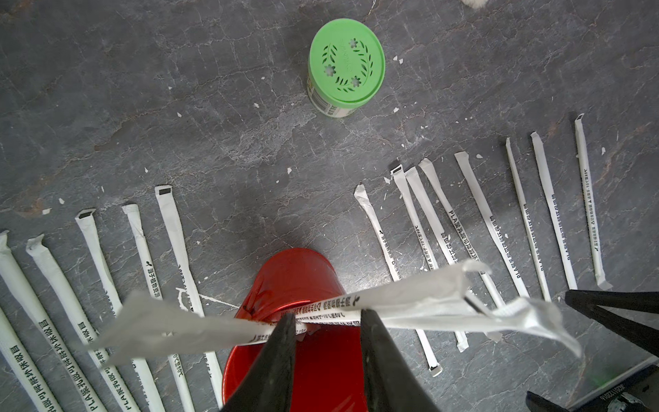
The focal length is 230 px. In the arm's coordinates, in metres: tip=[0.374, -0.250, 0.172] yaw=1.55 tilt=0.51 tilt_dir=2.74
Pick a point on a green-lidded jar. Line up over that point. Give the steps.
Green-lidded jar: at (346, 55)
Going straight down, the gripper lands at: (300, 251)
Gap right in the image ≈ 0.036 m
Gap up in the image ≈ 0.166 m
Image right, in the arm's axes = (cos(yaw), sin(yaw)) = (cos(1.55), sin(1.55)) = (0.021, 1.000)
Image up, in the arm's axes = (-sin(yaw), cos(yaw)) = (-1.000, 0.021)
Move = gap right × image right + gap up × image up = 0.036 × (0.021, 1.000) + 0.166 × (-1.000, 0.021) = (-0.165, 0.039) m
Goal = tip + move = (0.374, -0.250) + (-0.165, 0.039) = (0.209, -0.211) m
Distance to move = √((-0.165)² + 0.039²) = 0.170 m
Lined up to begin with (within 0.02 m)? 0.170 ≥ 0.02, so no
